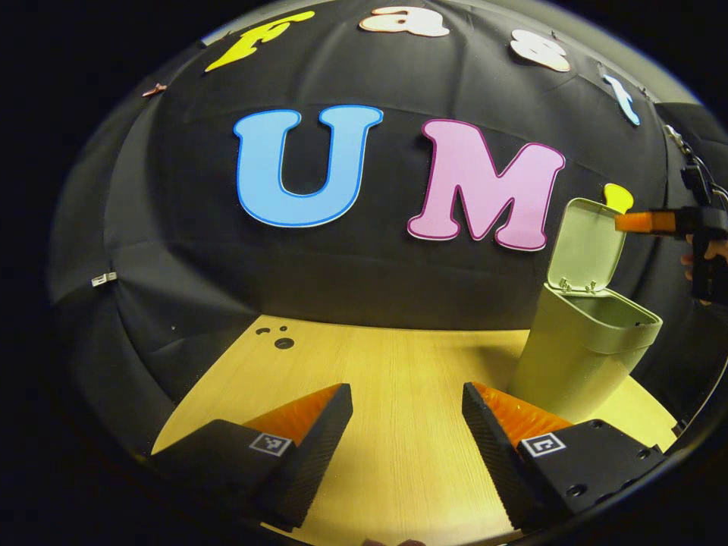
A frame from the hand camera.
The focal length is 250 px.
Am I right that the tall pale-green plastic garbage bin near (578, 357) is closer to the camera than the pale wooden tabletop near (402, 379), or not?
yes
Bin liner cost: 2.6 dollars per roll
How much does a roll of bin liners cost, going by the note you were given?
2.6 dollars per roll
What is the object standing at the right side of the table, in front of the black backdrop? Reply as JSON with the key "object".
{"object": "pale green bin with its lid open"}
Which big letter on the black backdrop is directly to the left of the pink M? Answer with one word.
U
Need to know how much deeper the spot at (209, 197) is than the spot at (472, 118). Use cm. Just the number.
10.3
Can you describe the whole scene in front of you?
A pale wooden table stands before a black fabric backdrop decorated with large colourful letters, including a blue U and a pink M. A light green bin with its lid open is on the right side of the table. My two black and orange gripper fingers are open in the foreground, and another black and orange device reaches in from the right.
